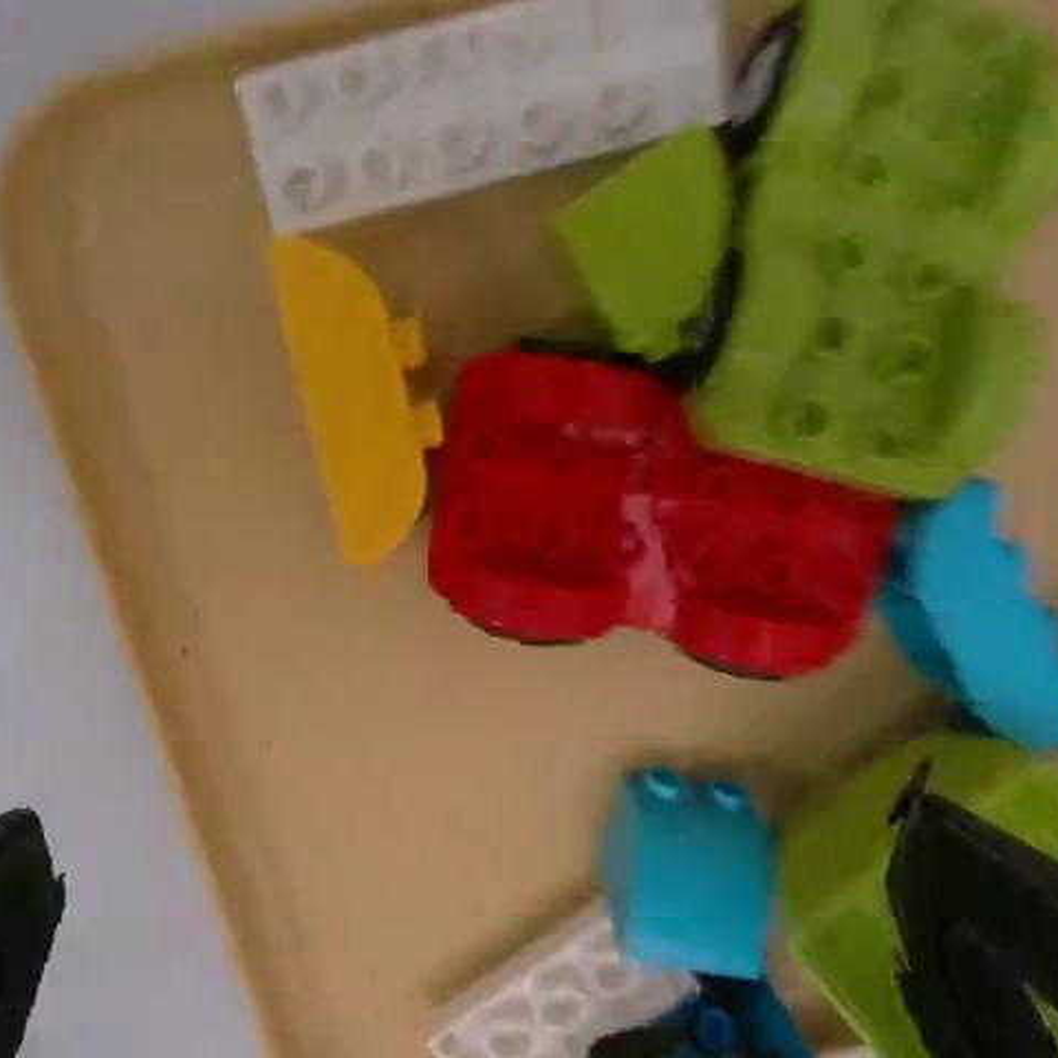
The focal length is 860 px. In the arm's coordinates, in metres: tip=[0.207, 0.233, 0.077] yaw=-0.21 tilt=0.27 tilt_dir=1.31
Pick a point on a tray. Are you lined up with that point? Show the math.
Tray: at (397, 772)
Spot straight below the gripper: (465, 628)
Gap right in the picture ≈ -0.017 m
Gap up in the picture ≈ -0.046 m
Picture right, in the arm's axes = (cos(yaw), sin(yaw)) = (cos(-0.21), sin(-0.21)) = (0.978, -0.208)
Picture up, in the arm's axes = (-sin(yaw), cos(yaw)) = (0.208, 0.978)
Move = gap right · picture right + gap up · picture up = -0.017 · (0.978, -0.208) + (-0.046) · (0.208, 0.978) = (-0.026, -0.041) m
New position = tip + move = (0.207, 0.233) + (-0.026, -0.041) = (0.181, 0.192) m
Length of the move = √((-0.026)² + (-0.041)²) = 0.049 m
Lined up (within 0.02 m)? 0.049 ≥ 0.02, so no
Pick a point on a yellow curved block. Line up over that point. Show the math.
Yellow curved block: at (353, 353)
Spot straight below the gripper: (465, 628)
Gap right in the picture ≈ -0.022 m
Gap up in the picture ≈ 0.056 m
Picture right, in the arm's axes = (cos(yaw), sin(yaw)) = (cos(-0.21), sin(-0.21)) = (0.978, -0.208)
Picture up, in the arm's axes = (-sin(yaw), cos(yaw)) = (0.208, 0.978)
Move = gap right · picture right + gap up · picture up = -0.022 · (0.978, -0.208) + 0.056 · (0.208, 0.978) = (-0.010, 0.059) m
New position = tip + move = (0.207, 0.233) + (-0.010, 0.059) = (0.197, 0.292) m
Length of the move = √((-0.010)² + 0.059²) = 0.060 m
Lined up before moving (within 0.02 m)? 0.060 ≥ 0.02, so no
